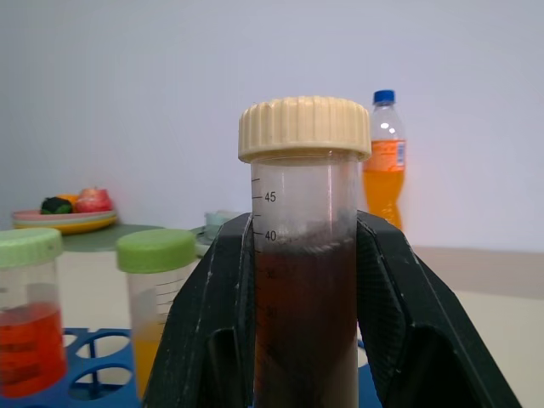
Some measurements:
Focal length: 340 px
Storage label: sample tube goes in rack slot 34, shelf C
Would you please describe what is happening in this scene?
A black gripper is holding a capped plastic tube of dark reddish-brown liquid. Two other capped tubes, one with red-orange liquid and one with yellow liquid, are at the left by a blue rack. Behind them, on a pale surface, are a plate of colourful items and a drink bottle against a plain wall.
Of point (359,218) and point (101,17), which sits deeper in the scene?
point (101,17)
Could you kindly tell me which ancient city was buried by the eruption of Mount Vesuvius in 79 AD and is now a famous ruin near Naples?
The city was Pompeii.
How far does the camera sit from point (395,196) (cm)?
48.1 centimetres
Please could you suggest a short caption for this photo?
Gripper holding a tube of dark liquid
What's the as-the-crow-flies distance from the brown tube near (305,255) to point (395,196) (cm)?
43.9 centimetres
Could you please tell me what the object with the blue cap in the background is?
A bottle of orange drink
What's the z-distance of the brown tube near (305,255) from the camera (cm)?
7.7 centimetres
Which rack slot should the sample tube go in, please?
Slot 34
